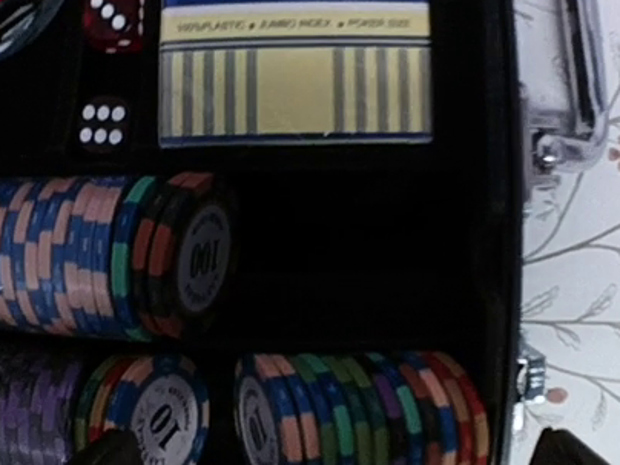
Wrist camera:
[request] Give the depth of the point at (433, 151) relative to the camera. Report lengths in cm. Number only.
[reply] 12.0
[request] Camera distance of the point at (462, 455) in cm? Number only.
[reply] 11.1
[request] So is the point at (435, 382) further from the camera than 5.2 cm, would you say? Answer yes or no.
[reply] yes
